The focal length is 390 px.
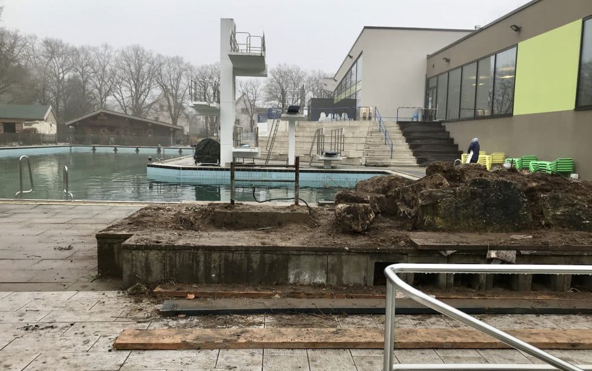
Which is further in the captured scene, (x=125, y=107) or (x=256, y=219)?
(x=125, y=107)

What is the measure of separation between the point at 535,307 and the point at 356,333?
206cm

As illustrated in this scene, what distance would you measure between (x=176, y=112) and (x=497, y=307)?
75.7 metres

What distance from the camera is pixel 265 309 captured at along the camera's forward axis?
148 inches

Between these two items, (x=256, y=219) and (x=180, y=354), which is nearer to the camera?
(x=180, y=354)

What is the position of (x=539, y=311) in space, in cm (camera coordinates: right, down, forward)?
(243, 125, 390)

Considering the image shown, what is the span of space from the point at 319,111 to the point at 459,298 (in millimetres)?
31377

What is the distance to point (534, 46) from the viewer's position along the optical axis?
15.8 meters

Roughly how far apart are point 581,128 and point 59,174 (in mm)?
22795

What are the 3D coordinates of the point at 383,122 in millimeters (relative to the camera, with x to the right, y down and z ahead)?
(5903, -4251, 26456)

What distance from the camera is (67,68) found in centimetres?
6882

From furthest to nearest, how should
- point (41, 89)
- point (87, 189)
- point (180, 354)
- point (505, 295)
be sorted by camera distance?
point (41, 89) → point (87, 189) → point (505, 295) → point (180, 354)

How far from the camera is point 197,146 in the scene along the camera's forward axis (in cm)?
2169

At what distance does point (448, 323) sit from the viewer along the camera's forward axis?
3.65 meters

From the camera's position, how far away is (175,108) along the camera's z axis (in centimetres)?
7349

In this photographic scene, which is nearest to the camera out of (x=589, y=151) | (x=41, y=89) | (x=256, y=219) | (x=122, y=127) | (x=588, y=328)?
(x=588, y=328)

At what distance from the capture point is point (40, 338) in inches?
122

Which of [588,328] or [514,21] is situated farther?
[514,21]

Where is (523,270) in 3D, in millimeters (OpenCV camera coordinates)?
(1153, 429, 1978)

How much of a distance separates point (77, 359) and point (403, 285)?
2.40 meters

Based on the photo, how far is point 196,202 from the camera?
21.4 feet

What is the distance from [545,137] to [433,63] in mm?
13196

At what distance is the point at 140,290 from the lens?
163 inches
